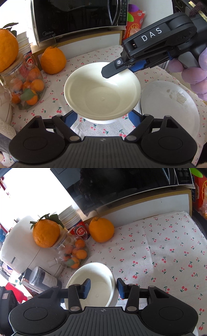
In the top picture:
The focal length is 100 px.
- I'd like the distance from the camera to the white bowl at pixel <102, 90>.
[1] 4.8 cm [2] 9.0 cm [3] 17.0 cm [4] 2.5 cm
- 3
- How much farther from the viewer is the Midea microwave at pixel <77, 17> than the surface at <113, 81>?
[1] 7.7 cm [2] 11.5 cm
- 2
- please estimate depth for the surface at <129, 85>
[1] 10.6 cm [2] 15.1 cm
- 2
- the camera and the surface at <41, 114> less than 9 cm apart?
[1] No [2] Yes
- 1
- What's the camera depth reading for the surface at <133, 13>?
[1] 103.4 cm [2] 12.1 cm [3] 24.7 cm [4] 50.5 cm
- 4
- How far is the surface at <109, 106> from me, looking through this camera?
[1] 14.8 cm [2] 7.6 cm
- 1
